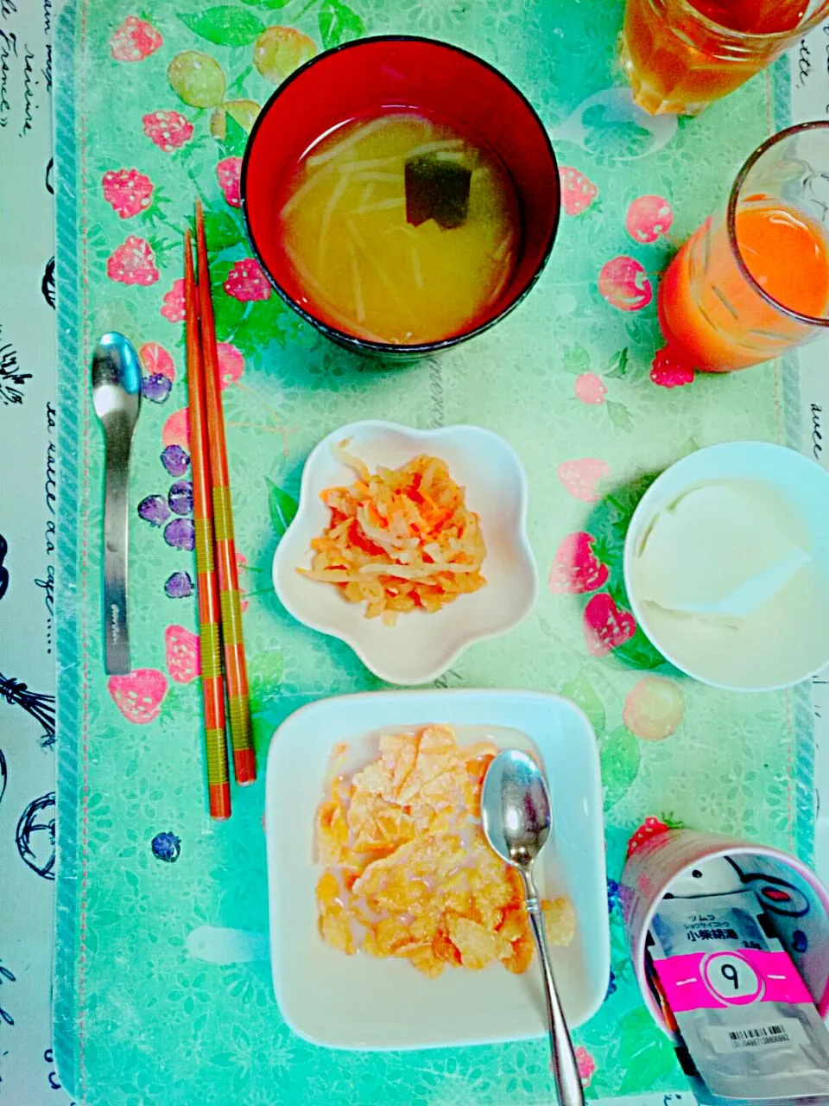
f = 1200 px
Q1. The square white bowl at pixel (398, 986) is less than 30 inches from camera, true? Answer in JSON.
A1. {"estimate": true}

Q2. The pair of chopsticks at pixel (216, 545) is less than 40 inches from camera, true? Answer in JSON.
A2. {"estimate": true}

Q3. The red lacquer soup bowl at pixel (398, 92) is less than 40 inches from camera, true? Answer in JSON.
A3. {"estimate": true}

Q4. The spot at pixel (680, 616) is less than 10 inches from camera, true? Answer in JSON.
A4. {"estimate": false}

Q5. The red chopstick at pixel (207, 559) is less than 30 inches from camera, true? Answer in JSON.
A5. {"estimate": true}

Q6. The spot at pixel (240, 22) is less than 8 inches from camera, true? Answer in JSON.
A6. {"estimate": false}

